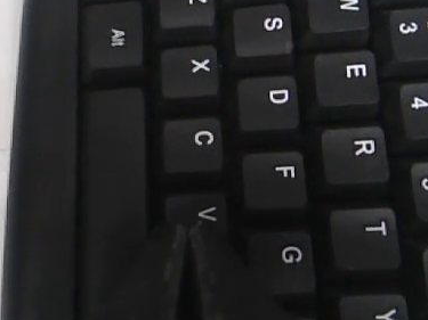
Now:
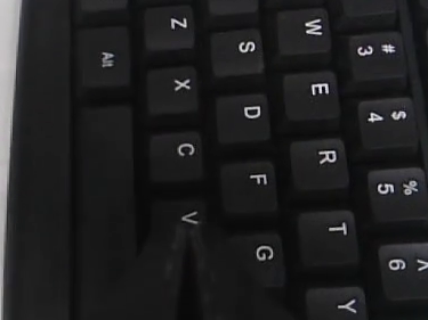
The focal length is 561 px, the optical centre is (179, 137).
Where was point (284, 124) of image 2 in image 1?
[315, 110]
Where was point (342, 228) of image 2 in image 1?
[381, 228]
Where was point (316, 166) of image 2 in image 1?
[351, 158]
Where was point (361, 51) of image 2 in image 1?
[403, 29]
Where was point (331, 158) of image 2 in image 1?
[369, 149]
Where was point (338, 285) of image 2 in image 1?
[376, 292]
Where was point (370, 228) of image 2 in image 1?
[413, 228]
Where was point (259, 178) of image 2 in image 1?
[286, 170]
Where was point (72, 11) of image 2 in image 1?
out of view
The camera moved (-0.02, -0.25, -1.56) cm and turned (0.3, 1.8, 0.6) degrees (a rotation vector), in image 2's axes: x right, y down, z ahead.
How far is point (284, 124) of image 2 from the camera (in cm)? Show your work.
In image 1: (315, 110)
Lens distortion: small
Without the rotation = (315, 110) rotated by (-0.3, -1.8, -0.6) degrees = (296, 112)
Shift in x = 296 - 284 = 12 px
Pixels from centre = 296 - 179 = 117 px
Depth = (focal length * move right - pixels from centre * move ahead) / shift = (561 * (-0.02) - 117 * (-1.56)) / 12 = (-11.22 - (-182.52)) / 12 = 171.3 / 12 = 14.3 cm
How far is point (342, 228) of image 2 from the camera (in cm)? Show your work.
In image 1: (381, 228)
Lens distortion: small
Without the rotation = (381, 228) rotated by (-0.3, -1.8, -0.6) degrees = (362, 228)
Shift in x = 362 - 342 = 20 px
Pixels from centre = 362 - 179 = 183 px
Depth = (focal length * move right - pixels from centre * move ahead) / shift = (561 * (-0.02) - 183 * (-1.56)) / 20 = (-11.22 - (-285.48)) / 20 = 274.26 / 20 = 13.7 cm
